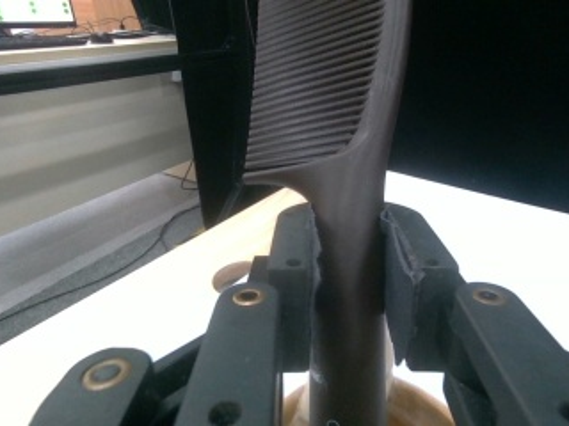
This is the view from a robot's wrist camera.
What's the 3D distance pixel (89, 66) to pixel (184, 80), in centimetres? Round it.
About 28 centimetres
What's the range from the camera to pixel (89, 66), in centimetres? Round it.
About 86 centimetres
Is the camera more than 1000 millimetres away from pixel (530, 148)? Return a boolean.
False
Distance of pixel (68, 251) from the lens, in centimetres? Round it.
About 148 centimetres
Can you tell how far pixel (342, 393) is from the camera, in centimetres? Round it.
About 10 centimetres
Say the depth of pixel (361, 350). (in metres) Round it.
About 0.09 metres
